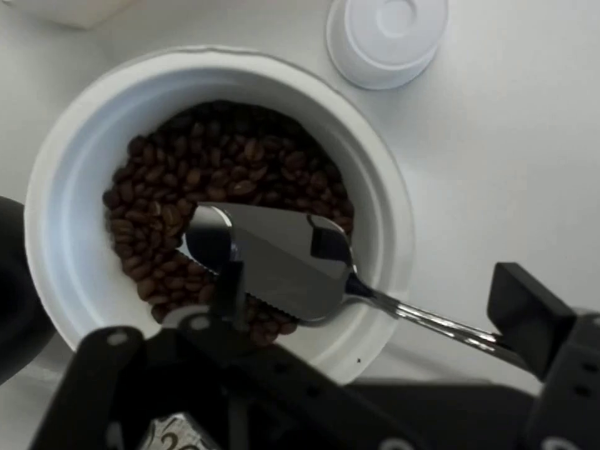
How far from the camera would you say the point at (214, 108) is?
8.0 inches from the camera.
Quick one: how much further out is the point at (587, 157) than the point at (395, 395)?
About 5.2 inches.
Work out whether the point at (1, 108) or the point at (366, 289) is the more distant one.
The point at (1, 108) is further.
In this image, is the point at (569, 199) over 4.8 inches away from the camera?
yes
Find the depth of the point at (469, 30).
Depth: 8.4 inches.
